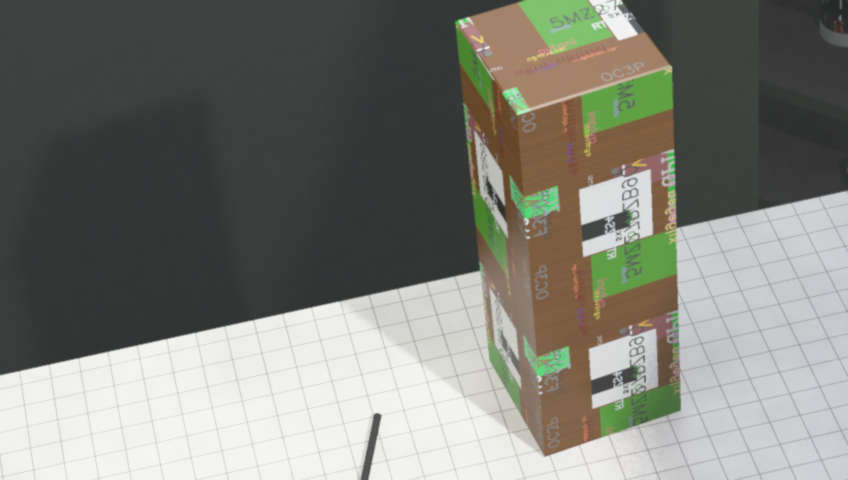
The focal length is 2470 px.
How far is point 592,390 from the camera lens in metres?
1.108

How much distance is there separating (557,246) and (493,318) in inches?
4.08

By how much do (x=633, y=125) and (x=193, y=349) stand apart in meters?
0.287

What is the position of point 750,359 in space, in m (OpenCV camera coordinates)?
(0.153, 0.056, 1.160)

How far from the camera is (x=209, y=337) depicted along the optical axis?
3.949 feet

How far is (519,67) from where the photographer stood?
1011 millimetres

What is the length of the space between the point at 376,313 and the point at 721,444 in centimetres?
18.8

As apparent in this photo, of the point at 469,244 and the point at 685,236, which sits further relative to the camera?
the point at 469,244

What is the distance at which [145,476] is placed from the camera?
1.139 meters

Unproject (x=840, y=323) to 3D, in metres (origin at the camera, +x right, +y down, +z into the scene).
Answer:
(0.198, 0.040, 1.172)

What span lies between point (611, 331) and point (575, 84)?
0.453 feet

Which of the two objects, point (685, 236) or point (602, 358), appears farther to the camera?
point (685, 236)

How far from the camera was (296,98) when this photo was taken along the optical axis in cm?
154.1

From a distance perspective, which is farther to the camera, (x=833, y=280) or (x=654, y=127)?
(x=833, y=280)

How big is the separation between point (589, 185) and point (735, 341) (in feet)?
0.580

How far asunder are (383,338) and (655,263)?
6.87 inches

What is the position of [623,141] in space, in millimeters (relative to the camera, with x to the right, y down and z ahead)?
(82, -41, 1020)

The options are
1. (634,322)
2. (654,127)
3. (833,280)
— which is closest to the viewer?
(654,127)

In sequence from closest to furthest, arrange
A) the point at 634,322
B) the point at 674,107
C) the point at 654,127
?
the point at 654,127, the point at 634,322, the point at 674,107

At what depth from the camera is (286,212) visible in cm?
160.0

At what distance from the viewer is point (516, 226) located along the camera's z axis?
1.045 metres

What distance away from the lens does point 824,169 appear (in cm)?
238.1

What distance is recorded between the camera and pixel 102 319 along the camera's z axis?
1625 millimetres
